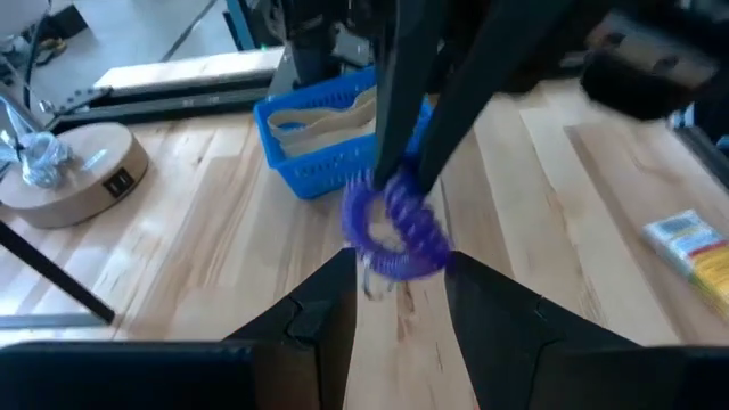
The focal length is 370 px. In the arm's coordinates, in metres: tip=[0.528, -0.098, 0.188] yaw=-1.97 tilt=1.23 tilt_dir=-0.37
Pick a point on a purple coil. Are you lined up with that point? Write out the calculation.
Purple coil: pixel (406, 265)
Where the gripper would land if lowered vertically: (401, 271)
Gap right in the image ≈ 0.002 m
Gap up in the image ≈ -0.005 m
Image right, in the arm's axes = (cos(yaw), sin(yaw)) = (cos(-1.97), sin(-1.97)) = (-0.389, -0.921)
Image up, in the arm's axes = (-sin(yaw), cos(yaw)) = (0.921, -0.389)
Move = gap right · image right + gap up · image up = 0.002 · (-0.389, -0.921) + (-0.005) · (0.921, -0.389) = (-0.005, 0.000) m
New position = tip + move = (0.528, -0.098) + (-0.005, 0.000) = (0.523, -0.098) m
Length of the move = √((-0.005)² + 0.000²) = 0.005 m
Lined up (within 0.02 m)? 0.005 < 0.02, so yes
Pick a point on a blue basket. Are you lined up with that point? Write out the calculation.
Blue basket: pixel (314, 172)
Where the gripper would land if lowered vertically: (401, 271)
Gap right in the image ≈ -0.067 m
Gap up in the image ≈ 0.207 m
Image right, in the arm's axes = (cos(yaw), sin(yaw)) = (cos(-1.97), sin(-1.97)) = (-0.389, -0.921)
Image up, in the arm's axes = (-sin(yaw), cos(yaw)) = (0.921, -0.389)
Move = gap right · image right + gap up · image up = -0.067 · (-0.389, -0.921) + 0.207 · (0.921, -0.389) = (0.217, -0.019) m
New position = tip + move = (0.528, -0.098) + (0.217, -0.019) = (0.745, -0.117) m
Length of the move = √(0.217² + (-0.019)²) = 0.218 m
Lined up (within 0.02 m)? 0.218 ≥ 0.02, so no
